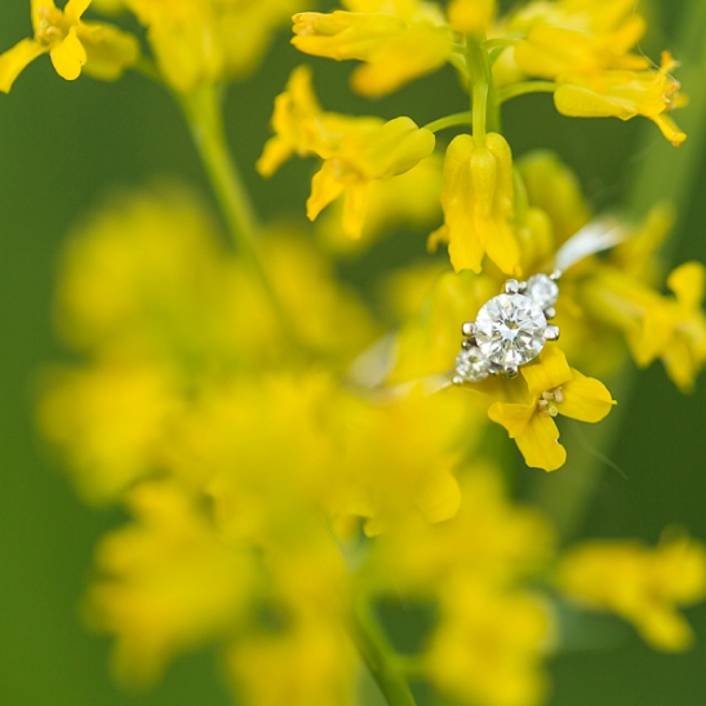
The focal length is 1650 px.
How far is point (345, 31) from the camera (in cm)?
12.6
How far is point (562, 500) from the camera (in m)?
0.19
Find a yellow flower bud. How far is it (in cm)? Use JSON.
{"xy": [642, 584], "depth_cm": 16.2}
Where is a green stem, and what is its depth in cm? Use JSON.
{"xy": [229, 185], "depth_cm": 14.5}
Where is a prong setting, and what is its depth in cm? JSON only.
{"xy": [509, 331], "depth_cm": 12.8}
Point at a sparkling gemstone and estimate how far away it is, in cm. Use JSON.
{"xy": [510, 329], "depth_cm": 12.8}
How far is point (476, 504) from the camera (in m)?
0.17
